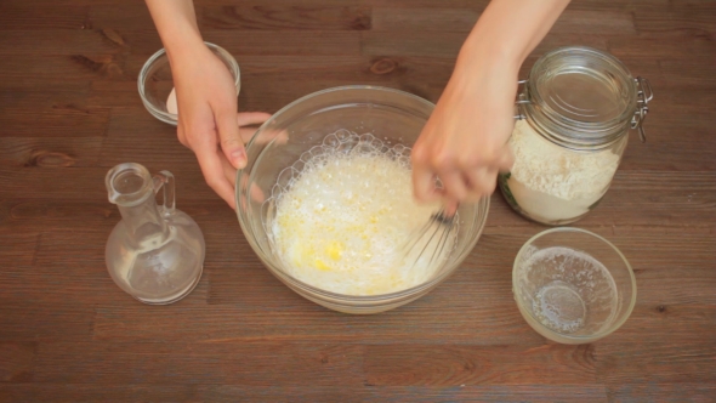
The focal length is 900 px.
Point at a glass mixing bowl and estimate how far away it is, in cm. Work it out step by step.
Position in the image: (312, 132)
Edges: (283, 108), (428, 290)
Apparent size = sqrt((428 - 283)**2 + (290 - 108)**2) = 233 px
Real size ~ 22.2 cm
Distance = focal length * real size / apparent size = 900 * 22.2 / 233 = 85.8 cm
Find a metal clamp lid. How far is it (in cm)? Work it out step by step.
Position in the image: (641, 106)
Edges: (642, 142), (643, 78)
Apparent size = sqrt((643 - 642)**2 + (142 - 78)**2) = 64 px
Real size ~ 5.8 cm
Distance = focal length * real size / apparent size = 900 * 5.8 / 64 = 81.6 cm
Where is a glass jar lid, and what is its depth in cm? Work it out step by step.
Position in the image: (581, 97)
Edges: (526, 88), (645, 111)
Apparent size = sqrt((645 - 526)**2 + (111 - 88)**2) = 121 px
Real size ~ 10.8 cm
Distance = focal length * real size / apparent size = 900 * 10.8 / 121 = 80.3 cm
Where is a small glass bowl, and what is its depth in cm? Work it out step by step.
Position in the image: (573, 285)
Edges: (515, 259), (630, 312)
Apparent size = sqrt((630 - 515)**2 + (312 - 259)**2) = 127 px
Real size ~ 11.7 cm
Distance = focal length * real size / apparent size = 900 * 11.7 / 127 = 82.9 cm
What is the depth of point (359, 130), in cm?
88.8
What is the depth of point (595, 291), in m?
0.832
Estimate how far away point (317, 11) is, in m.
1.013
